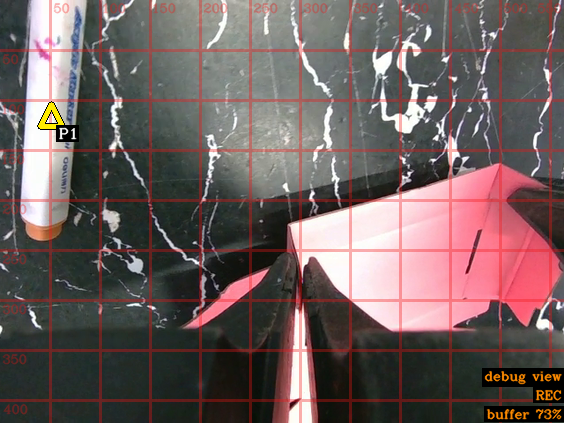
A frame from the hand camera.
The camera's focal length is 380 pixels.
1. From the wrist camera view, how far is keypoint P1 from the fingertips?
0.094 m
